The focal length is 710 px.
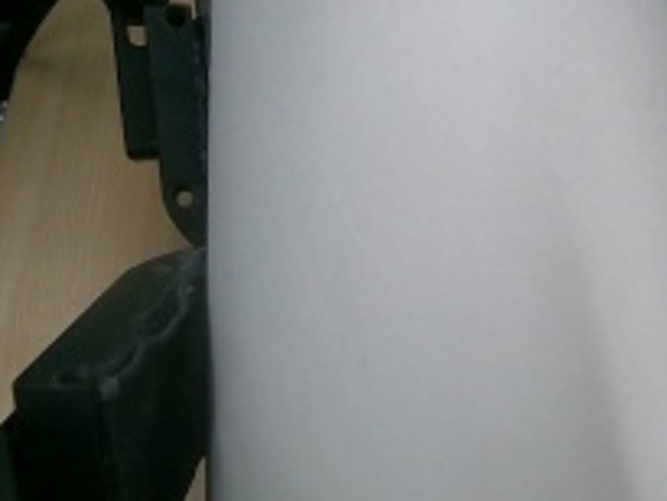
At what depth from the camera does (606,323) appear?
60mm

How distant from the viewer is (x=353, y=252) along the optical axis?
6.7 cm

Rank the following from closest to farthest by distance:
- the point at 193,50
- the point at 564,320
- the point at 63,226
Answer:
the point at 564,320 < the point at 193,50 < the point at 63,226

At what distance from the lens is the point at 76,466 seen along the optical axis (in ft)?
0.222

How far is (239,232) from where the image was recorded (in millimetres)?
78

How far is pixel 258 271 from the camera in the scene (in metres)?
0.074

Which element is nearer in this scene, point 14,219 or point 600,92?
point 600,92

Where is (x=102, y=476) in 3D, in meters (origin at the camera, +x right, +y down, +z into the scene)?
(-0.021, 0.021, 0.068)

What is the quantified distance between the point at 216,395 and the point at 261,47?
3.9 cm

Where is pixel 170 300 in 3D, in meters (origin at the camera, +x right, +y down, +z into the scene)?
(-0.018, 0.006, 0.082)

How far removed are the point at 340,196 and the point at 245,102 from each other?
0.066 ft

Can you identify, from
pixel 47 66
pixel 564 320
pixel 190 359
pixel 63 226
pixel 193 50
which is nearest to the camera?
pixel 564 320

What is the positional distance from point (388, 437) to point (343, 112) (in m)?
0.033

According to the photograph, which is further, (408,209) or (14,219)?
(14,219)

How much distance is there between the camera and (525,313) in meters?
0.060

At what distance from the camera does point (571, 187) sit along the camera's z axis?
6.5 cm

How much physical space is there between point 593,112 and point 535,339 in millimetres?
25

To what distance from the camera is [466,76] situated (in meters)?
0.070

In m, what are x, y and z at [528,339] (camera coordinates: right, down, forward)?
(0.017, 0.008, 0.060)

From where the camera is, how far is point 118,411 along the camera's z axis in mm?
68

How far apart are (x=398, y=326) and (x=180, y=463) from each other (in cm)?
3.3

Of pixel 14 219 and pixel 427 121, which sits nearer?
pixel 427 121
